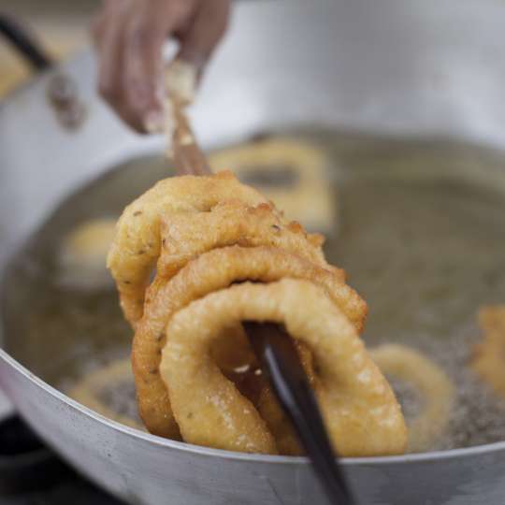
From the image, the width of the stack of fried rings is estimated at 9.4 cm.
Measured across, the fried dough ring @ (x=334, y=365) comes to 8.6 cm.
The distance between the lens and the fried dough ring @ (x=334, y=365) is 42.9 cm.
